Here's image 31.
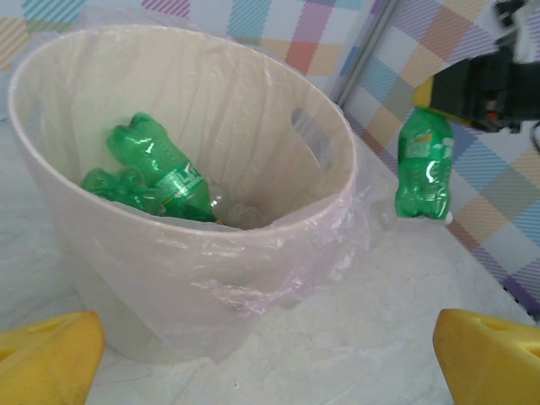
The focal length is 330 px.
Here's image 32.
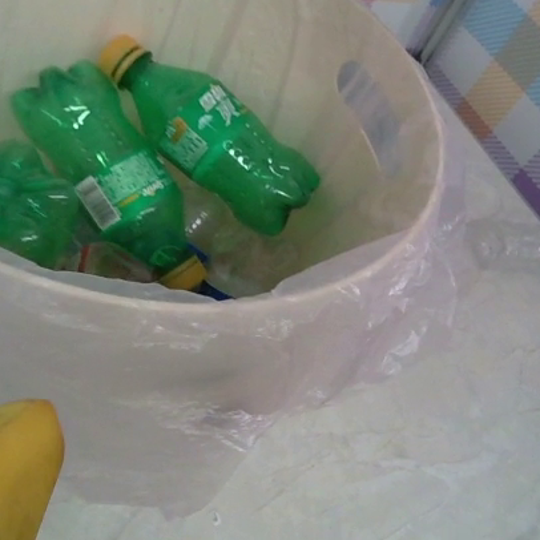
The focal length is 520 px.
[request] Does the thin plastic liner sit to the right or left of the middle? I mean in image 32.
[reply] left
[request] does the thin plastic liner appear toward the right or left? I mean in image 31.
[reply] left
